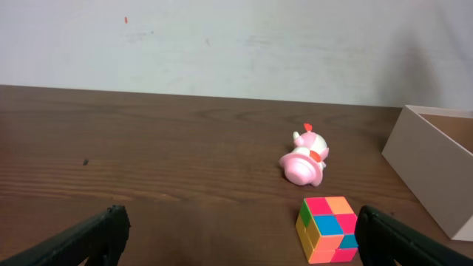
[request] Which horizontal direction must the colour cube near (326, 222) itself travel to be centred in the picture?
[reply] Left.
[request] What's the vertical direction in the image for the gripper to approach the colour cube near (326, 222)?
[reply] Down.
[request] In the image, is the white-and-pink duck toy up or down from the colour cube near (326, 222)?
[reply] Up.
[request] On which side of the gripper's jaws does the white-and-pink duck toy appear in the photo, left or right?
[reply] Right.
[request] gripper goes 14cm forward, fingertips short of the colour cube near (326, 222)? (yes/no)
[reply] No.
